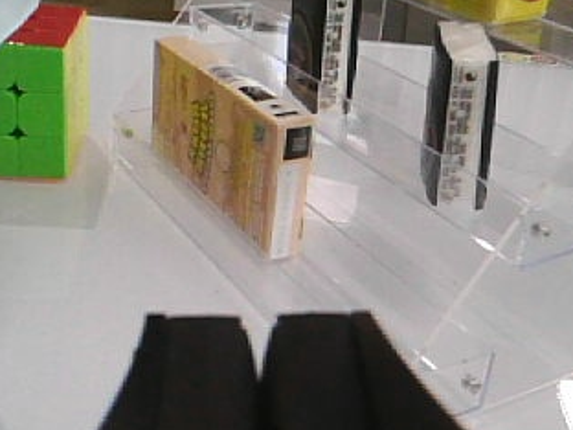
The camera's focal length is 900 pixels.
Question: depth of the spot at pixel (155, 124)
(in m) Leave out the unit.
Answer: 0.596

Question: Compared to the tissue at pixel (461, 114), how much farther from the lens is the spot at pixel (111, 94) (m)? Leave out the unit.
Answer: 0.308

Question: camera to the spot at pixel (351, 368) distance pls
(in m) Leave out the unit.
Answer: 0.105

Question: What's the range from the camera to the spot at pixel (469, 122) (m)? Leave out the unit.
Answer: 0.402

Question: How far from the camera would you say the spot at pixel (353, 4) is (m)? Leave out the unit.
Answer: 0.486

